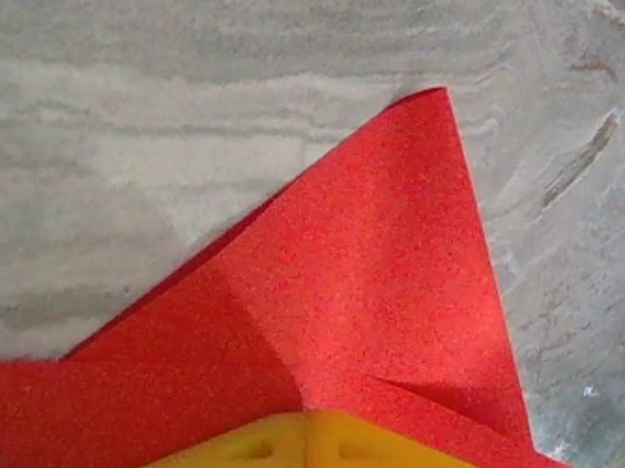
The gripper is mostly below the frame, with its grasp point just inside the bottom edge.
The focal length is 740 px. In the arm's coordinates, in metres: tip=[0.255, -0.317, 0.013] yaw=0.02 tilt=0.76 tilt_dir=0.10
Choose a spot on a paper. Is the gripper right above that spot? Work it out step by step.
Paper: pixel (375, 272)
Going straight down, the gripper lands at: (293, 449)
Offset right in the picture ≈ 0.011 m
Offset up in the picture ≈ 0.022 m
Picture right, in the arm's axes = (cos(yaw), sin(yaw)) = (cos(0.02), sin(0.02)) = (1.000, 0.020)
Picture up, in the arm's axes = (-sin(yaw), cos(yaw)) = (-0.020, 1.000)
Move = offset right * picture right + offset up * picture up = 0.011 * (1.000, 0.020) + 0.022 * (-0.020, 1.000) = (0.011, 0.022) m
New position = tip + move = (0.255, -0.317) + (0.011, 0.022) = (0.266, -0.295) m
Distance to move = sqrt(0.011^2 + 0.022^2) = 0.025 m
Lined up (within 0.02 m)? 0.025 >= 0.02, so no
